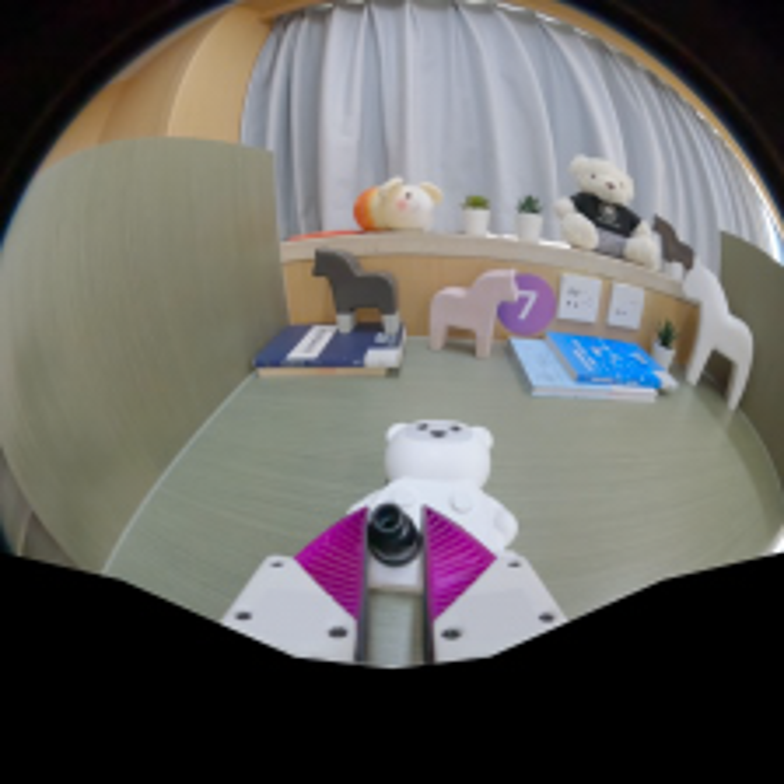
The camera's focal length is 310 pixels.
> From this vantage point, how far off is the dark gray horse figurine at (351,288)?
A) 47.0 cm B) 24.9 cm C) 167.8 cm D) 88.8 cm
A) 47.0 cm
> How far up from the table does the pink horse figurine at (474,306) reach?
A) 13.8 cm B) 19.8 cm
A) 13.8 cm
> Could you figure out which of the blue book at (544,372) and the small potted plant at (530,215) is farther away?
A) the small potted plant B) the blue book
A) the small potted plant
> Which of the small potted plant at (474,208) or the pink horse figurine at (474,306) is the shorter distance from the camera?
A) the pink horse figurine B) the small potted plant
A) the pink horse figurine
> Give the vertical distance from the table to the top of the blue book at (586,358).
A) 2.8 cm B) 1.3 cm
A) 2.8 cm
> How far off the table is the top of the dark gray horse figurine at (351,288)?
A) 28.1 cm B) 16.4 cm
B) 16.4 cm
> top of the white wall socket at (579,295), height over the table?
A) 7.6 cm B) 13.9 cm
B) 13.9 cm
